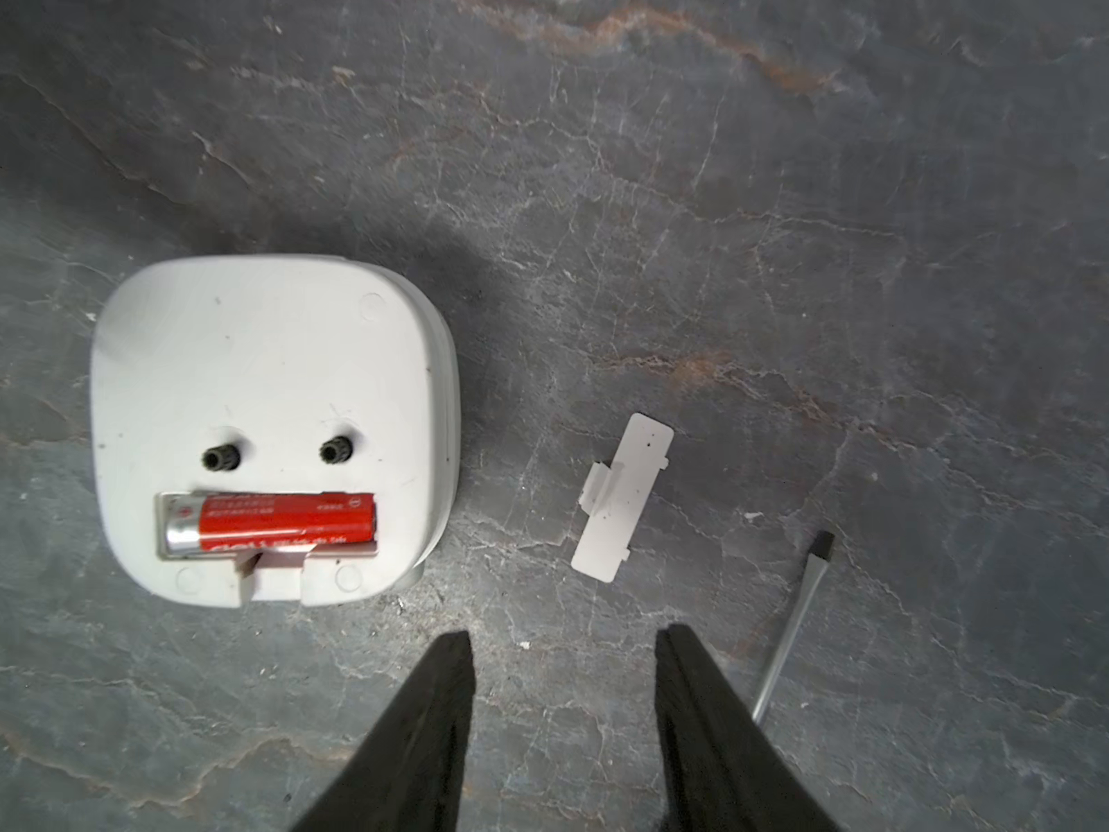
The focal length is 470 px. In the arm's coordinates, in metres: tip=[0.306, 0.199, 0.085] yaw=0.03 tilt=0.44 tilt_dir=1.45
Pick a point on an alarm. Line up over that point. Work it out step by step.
Alarm: pixel (254, 362)
Spot straight below the gripper: (551, 544)
Error right in the picture: about -0.082 m
Error up in the picture: about 0.059 m
Picture right, in the arm's axes = (cos(yaw), sin(yaw)) = (cos(0.03), sin(0.03)) = (1.000, 0.030)
Picture up, in the arm's axes = (-sin(yaw), cos(yaw)) = (-0.030, 1.000)
Move = error right * picture right + error up * picture up = -0.082 * (1.000, 0.030) + 0.059 * (-0.030, 1.000) = (-0.084, 0.057) m
New position = tip + move = (0.306, 0.199) + (-0.084, 0.057) = (0.222, 0.256) m
Length of the move = sqrt((-0.084)^2 + 0.057^2) = 0.102 m
Lined up before the move (within 0.02 m)? 0.102 >= 0.02, so no
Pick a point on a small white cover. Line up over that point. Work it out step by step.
Small white cover: pixel (620, 497)
Spot straight below the gripper: (551, 544)
Error right in the picture: about 0.025 m
Error up in the picture: about 0.017 m
Picture right, in the arm's axes = (cos(yaw), sin(yaw)) = (cos(0.03), sin(0.03)) = (1.000, 0.030)
Picture up, in the arm's axes = (-sin(yaw), cos(yaw)) = (-0.030, 1.000)
Move = error right * picture right + error up * picture up = 0.025 * (1.000, 0.030) + 0.017 * (-0.030, 1.000) = (0.024, 0.018) m
New position = tip + move = (0.306, 0.199) + (0.024, 0.018) = (0.330, 0.217) m
Length of the move = sqrt(0.024^2 + 0.018^2) = 0.030 m
Lined up before the move (within 0.02 m)? 0.030 >= 0.02, so no
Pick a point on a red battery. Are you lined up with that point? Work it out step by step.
Red battery: pixel (276, 528)
Spot straight below the gripper: (551, 544)
Error right in the picture: about -0.076 m
Error up in the picture: about 0.018 m
Picture right, in the arm's axes = (cos(yaw), sin(yaw)) = (cos(0.03), sin(0.03)) = (1.000, 0.030)
Picture up, in the arm's axes = (-sin(yaw), cos(yaw)) = (-0.030, 1.000)
Move = error right * picture right + error up * picture up = -0.076 * (1.000, 0.030) + 0.018 * (-0.030, 1.000) = (-0.077, 0.016) m
New position = tip + move = (0.306, 0.199) + (-0.077, 0.016) = (0.229, 0.215) m
Length of the move = sqrt((-0.077)^2 + 0.016^2) = 0.079 m
Lined up (within 0.02 m)? 0.079 >= 0.02, so no
